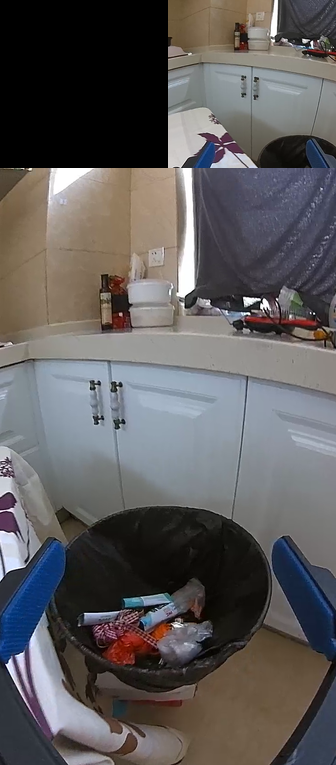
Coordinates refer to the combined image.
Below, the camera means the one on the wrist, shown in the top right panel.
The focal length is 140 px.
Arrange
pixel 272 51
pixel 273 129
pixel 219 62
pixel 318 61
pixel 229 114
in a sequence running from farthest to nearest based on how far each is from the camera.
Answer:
1. pixel 272 51
2. pixel 229 114
3. pixel 219 62
4. pixel 273 129
5. pixel 318 61

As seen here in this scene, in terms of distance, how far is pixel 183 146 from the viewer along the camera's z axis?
285 mm

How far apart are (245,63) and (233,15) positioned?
69.6 centimetres

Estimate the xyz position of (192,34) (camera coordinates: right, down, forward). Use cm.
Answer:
(-52.7, -45.8, 109.4)

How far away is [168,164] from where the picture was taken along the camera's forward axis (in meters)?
0.221

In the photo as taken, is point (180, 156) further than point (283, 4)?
No

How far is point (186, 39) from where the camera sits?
1.154 metres

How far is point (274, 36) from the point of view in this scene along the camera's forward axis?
44.17 inches

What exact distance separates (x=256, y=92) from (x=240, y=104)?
0.479ft

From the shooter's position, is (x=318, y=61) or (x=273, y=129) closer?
(x=318, y=61)

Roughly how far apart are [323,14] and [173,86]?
123.8cm

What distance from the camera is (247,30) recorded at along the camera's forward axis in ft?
3.758

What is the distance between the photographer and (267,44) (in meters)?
1.130

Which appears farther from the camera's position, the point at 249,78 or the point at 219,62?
the point at 219,62

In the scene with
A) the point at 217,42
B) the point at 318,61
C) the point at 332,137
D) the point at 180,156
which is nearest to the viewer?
the point at 180,156

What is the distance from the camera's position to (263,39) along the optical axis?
110.3cm

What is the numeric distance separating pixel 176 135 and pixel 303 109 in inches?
20.28

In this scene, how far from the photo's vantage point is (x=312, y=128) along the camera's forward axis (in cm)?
57.2

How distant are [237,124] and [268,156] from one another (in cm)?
49.1

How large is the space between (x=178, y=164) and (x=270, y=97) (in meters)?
0.520

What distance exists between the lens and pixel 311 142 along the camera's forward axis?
0.326 feet

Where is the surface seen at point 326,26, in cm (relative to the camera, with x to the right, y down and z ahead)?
(59.9, -49.9, 95.6)

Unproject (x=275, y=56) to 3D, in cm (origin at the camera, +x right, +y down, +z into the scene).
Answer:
(10.0, -11.8, 57.9)
